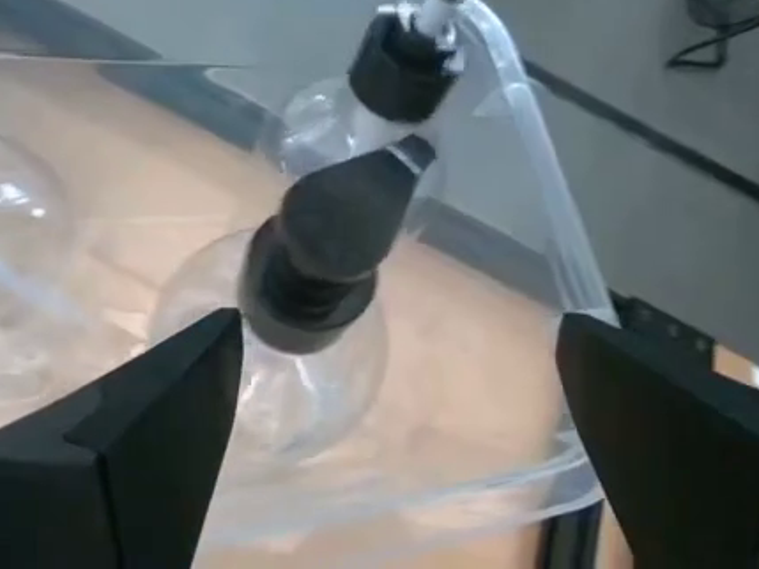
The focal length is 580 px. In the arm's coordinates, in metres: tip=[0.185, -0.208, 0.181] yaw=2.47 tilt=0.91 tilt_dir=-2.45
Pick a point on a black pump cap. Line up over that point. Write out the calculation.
Black pump cap: at (321, 244)
Going straight down, the gripper lands at: (268, 483)
Gap right in the image ≈ -0.016 m, after correcting for the viewing angle (in raw pixels, the point is right of the landing spot)
Gap up in the image ≈ 0.022 m
Image right, in the arm's axes = (cos(yaw), sin(yaw)) = (cos(2.47), sin(2.47)) = (-0.783, 0.622)
Image up, in the arm's axes = (-sin(yaw), cos(yaw)) = (-0.622, -0.783)
Move = gap right × image right + gap up × image up = -0.016 × (-0.783, 0.622) + 0.022 × (-0.622, -0.783) = (-0.001, -0.027) m
New position = tip + move = (0.185, -0.208) + (-0.001, -0.027) = (0.184, -0.235) m
Length of the move = √((-0.001)² + (-0.027)²) = 0.027 m
Lined up before the move (within 0.02 m)? 0.027 ≥ 0.02, so no
